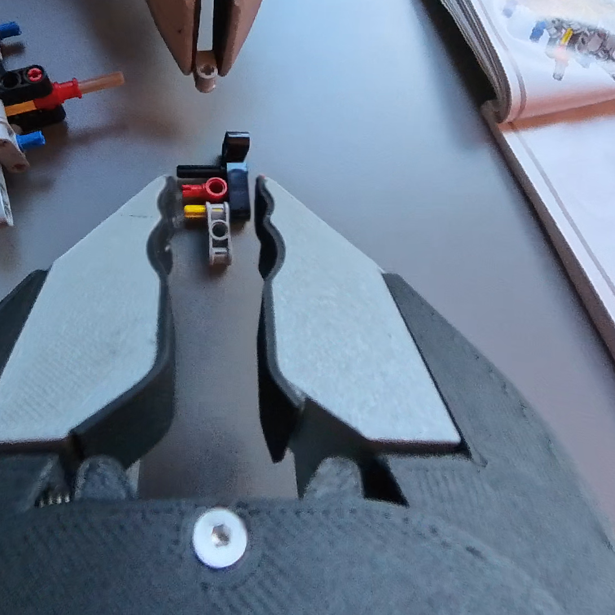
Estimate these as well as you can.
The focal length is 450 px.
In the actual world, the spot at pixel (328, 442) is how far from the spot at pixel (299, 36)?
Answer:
Roughly 17.4 cm.
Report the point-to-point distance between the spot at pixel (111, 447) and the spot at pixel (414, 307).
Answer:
I'd say 5.9 cm.
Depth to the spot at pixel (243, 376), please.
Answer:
About 15.4 cm.
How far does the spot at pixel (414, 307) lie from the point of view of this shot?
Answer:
Somewhere near 9.4 cm.
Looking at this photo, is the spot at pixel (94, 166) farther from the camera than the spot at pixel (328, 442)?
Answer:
yes
